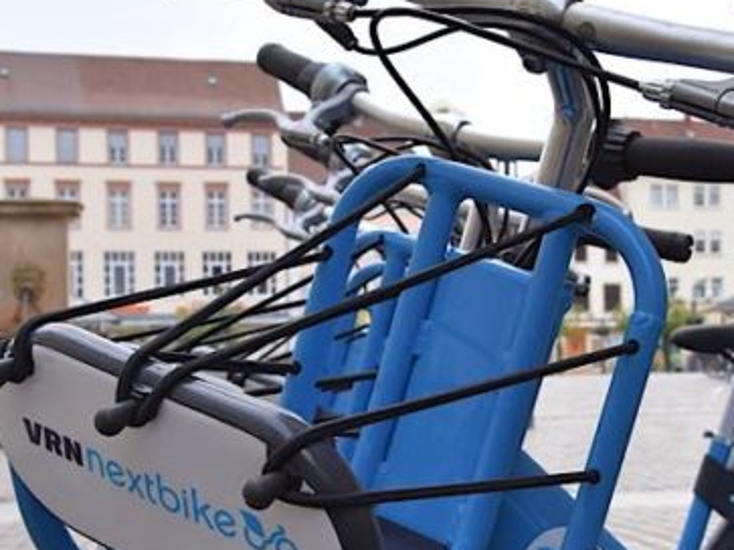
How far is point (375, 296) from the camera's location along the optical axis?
1343mm

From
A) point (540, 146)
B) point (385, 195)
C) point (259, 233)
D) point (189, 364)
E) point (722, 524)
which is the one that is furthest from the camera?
point (259, 233)

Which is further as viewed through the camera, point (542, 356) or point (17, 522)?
point (17, 522)

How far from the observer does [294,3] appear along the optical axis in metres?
1.35

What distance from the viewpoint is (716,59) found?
4.10 ft

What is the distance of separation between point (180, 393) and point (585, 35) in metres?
0.47

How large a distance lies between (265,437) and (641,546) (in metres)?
6.14

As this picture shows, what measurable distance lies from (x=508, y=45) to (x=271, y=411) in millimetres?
405

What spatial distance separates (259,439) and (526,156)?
0.93m

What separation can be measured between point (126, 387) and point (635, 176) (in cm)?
72

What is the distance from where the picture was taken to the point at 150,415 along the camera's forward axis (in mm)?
1196

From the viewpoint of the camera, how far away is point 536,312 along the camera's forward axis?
1418 mm

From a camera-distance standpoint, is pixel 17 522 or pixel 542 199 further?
pixel 17 522

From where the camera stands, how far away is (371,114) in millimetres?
2359

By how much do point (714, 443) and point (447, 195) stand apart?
160cm

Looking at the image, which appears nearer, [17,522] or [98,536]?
[98,536]

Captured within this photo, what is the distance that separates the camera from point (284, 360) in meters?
1.79

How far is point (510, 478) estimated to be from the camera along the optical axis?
1413 mm

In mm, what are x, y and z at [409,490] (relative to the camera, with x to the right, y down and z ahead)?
(36, 183, 1242)

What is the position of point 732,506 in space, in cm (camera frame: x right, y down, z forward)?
(73, 46, 289)

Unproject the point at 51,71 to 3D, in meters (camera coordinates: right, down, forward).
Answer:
(-15.81, -10.19, 76.01)

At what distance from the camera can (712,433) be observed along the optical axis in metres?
2.91

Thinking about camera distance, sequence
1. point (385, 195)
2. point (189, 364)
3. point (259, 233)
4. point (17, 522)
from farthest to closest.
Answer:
point (259, 233)
point (17, 522)
point (385, 195)
point (189, 364)
